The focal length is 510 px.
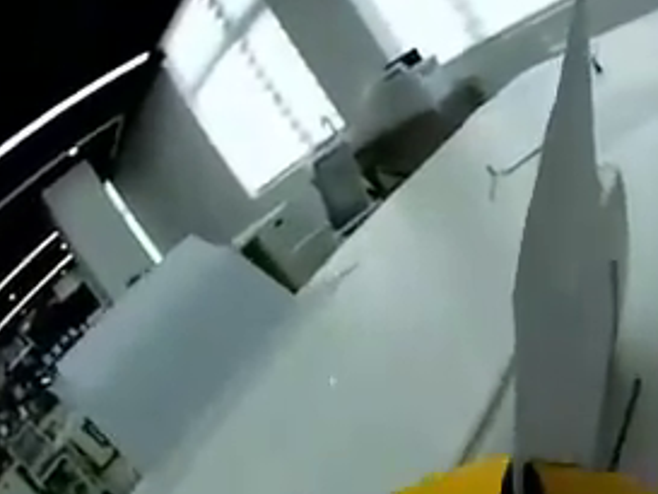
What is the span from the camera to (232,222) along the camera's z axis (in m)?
5.432

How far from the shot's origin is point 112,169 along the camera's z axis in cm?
663.2

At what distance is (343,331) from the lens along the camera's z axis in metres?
0.364

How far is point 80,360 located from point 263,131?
391.2cm

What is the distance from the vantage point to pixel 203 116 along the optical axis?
466.0 centimetres

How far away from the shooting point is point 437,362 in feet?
0.786

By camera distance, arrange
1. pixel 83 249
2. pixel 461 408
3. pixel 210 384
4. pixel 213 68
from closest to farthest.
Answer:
pixel 461 408 → pixel 210 384 → pixel 213 68 → pixel 83 249

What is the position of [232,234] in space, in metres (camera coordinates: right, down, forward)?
(-1.083, -0.123, 5.592)

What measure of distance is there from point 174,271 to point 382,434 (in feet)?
1.114

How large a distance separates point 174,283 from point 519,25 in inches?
92.25

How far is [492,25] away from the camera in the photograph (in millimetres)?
2375

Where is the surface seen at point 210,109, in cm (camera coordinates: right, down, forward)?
(-115.2, -121.3, 453.2)

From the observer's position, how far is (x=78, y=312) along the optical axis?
5.450 metres

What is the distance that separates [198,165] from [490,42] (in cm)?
354.5

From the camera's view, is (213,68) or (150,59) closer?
(213,68)

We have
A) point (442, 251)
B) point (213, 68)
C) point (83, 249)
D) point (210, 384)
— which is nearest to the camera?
point (442, 251)

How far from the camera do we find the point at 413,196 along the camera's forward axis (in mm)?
1260

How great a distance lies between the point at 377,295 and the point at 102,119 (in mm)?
5604

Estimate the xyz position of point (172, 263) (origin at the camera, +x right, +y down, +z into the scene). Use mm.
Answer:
(-164, 18, 510)

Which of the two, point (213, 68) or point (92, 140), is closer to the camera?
point (213, 68)

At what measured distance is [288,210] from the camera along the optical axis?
3764 mm

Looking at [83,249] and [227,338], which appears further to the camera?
[83,249]

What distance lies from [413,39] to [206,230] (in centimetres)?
386.1
